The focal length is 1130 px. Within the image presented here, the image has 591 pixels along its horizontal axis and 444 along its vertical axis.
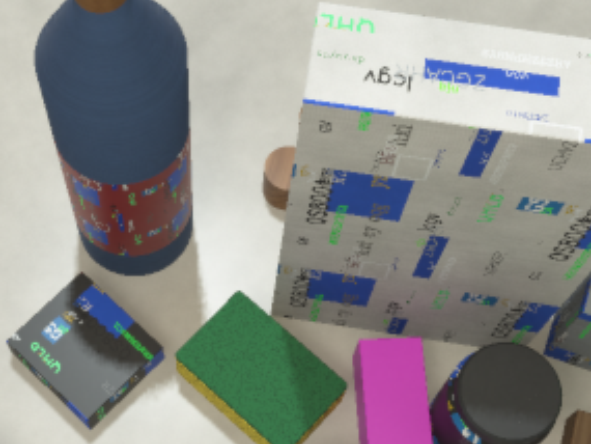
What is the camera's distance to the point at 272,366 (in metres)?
0.784

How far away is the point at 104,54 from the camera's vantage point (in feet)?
1.997

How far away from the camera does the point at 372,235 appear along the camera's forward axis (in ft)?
2.260

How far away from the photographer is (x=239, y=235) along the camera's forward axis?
0.866 meters

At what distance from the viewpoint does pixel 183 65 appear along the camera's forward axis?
0.650 m

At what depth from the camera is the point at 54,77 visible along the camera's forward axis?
2.065 ft

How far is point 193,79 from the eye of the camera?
91.9 cm

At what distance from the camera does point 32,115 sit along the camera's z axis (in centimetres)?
89.6
